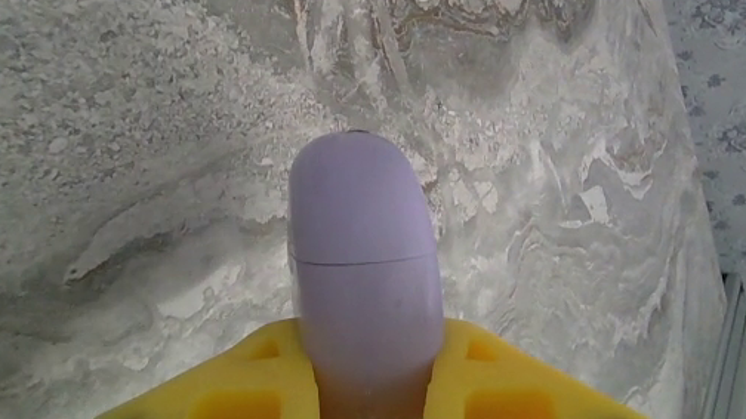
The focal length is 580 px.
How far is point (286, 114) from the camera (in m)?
0.148
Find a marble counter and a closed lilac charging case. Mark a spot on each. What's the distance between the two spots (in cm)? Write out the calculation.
Marble counter: pixel (546, 85), depth ≈ 27.0 cm
Closed lilac charging case: pixel (361, 233), depth ≈ 7.5 cm
Gap across the image ≈ 9.5 cm
Depth gap = 27.0 - 7.5 = 19.5 cm
Distance = sqrt(gap across the image^2 + depth gap^2) = sqrt(9.5^2 + 19.5^2) = 21.7 cm
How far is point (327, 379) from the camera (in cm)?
7.5
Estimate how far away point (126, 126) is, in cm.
11.6
